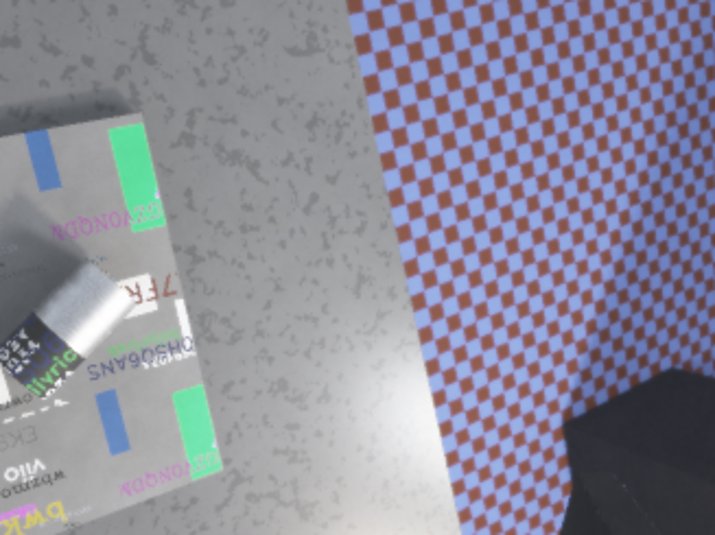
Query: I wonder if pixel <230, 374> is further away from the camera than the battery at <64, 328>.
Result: Yes
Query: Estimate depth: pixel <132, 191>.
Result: Roughly 33.4 centimeters
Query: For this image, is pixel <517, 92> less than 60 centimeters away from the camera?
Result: No
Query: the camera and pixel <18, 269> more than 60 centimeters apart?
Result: No
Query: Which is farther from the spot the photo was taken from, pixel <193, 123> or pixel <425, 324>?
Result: Pixel <425, 324>
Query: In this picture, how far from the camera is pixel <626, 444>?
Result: Roughly 145.5 centimeters
